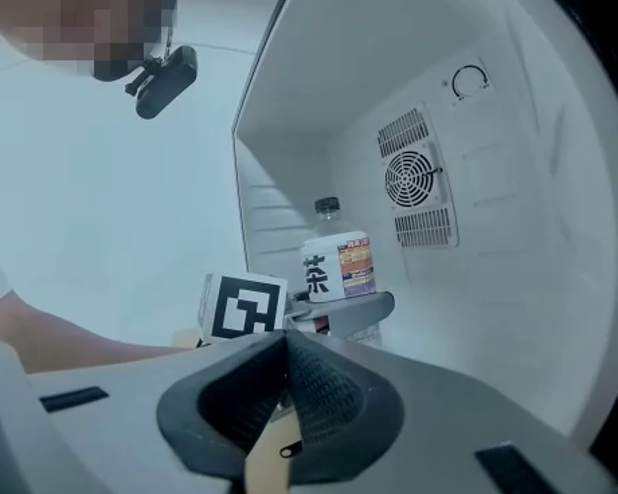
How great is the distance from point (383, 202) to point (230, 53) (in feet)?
4.024

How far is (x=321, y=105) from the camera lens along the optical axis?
0.274 meters

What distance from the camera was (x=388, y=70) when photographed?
205mm

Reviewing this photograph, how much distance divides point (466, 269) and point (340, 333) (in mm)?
179

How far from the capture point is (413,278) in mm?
301

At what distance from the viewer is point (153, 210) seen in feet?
2.193

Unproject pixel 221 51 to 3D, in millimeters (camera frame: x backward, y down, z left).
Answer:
(-752, -1070, 457)

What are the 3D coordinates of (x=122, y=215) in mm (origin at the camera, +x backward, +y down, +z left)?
(-604, -112, 734)

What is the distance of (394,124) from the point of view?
0.273 meters

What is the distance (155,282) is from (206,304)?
752mm

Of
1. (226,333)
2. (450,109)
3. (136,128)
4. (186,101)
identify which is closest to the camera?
(226,333)

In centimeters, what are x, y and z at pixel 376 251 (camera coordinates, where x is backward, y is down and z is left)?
(-35.3, 0.9, -11.9)

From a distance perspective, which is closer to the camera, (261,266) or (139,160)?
(261,266)

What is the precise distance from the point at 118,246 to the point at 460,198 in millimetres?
1007

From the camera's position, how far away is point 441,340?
267mm

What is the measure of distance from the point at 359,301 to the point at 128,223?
87.9 cm

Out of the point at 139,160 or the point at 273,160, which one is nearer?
the point at 273,160

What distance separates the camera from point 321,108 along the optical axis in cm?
28.1

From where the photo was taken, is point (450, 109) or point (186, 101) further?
point (186, 101)

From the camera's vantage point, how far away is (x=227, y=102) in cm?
80.2

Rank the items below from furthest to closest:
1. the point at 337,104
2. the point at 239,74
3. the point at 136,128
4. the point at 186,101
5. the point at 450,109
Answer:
the point at 239,74, the point at 186,101, the point at 136,128, the point at 337,104, the point at 450,109

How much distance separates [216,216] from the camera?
804mm

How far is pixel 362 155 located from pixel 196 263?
2.436 feet
